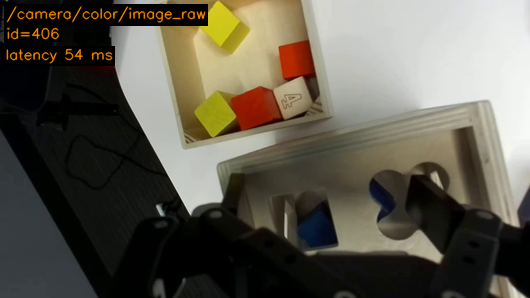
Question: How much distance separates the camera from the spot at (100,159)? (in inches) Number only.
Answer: 52.4

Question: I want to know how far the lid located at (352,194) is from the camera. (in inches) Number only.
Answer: 6.5

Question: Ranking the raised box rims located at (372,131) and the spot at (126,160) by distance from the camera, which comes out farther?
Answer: spot at (126,160)

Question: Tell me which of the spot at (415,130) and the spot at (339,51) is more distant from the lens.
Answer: spot at (339,51)

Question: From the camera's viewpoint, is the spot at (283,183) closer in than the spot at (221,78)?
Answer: Yes

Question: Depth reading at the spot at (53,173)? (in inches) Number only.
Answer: 55.5

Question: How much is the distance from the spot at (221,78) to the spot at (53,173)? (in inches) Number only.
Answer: 57.3

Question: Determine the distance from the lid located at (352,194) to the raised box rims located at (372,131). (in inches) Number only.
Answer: 1.4

